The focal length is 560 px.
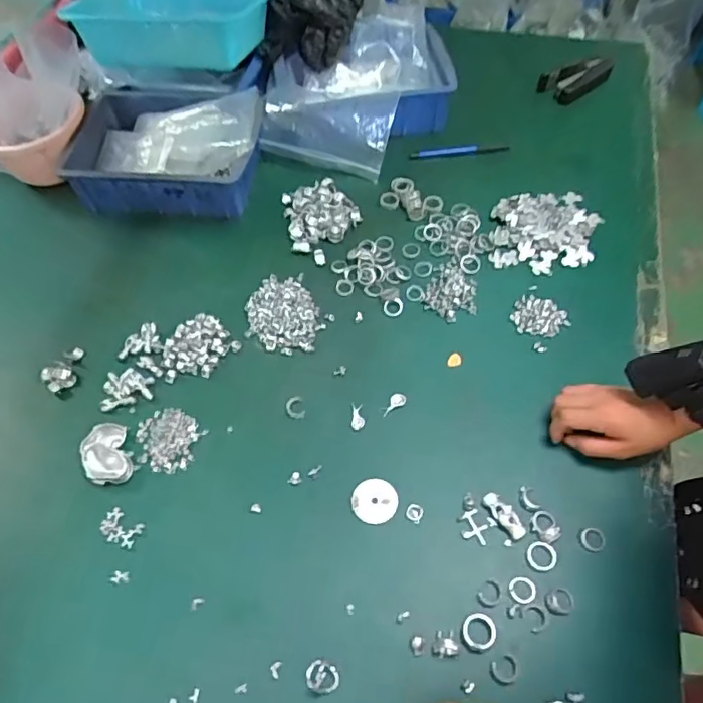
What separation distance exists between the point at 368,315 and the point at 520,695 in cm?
39.4

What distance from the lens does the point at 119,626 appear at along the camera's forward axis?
0.49 m

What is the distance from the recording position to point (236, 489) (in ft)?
1.80

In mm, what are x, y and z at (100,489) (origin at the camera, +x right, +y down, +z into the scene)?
(-245, 135, 552)

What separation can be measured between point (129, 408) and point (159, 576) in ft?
0.60

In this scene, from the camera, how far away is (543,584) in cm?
48.8

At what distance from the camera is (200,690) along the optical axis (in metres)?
0.46

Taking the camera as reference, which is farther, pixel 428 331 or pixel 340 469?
pixel 428 331

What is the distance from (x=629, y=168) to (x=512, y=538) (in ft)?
1.88

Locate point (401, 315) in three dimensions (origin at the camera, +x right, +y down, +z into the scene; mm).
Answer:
(58, -41, 656)

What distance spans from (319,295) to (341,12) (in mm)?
444

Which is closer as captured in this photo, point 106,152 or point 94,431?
point 94,431

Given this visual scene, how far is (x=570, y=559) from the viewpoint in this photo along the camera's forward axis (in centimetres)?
50.0

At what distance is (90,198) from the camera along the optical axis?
74.2 cm

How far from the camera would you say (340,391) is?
60.2 cm

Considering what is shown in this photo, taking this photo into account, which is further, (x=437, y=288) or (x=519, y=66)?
(x=519, y=66)

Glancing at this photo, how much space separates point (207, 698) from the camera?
0.46 m

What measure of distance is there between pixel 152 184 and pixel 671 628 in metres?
0.72

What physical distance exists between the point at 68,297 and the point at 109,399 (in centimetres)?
17.5

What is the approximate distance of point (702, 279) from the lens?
1643 mm

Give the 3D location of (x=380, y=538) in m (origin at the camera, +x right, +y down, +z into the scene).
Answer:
(0.026, 0.173, 0.520)

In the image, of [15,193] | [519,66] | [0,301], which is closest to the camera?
[0,301]

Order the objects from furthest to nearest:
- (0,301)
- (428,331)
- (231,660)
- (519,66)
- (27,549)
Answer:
1. (519,66)
2. (0,301)
3. (428,331)
4. (27,549)
5. (231,660)
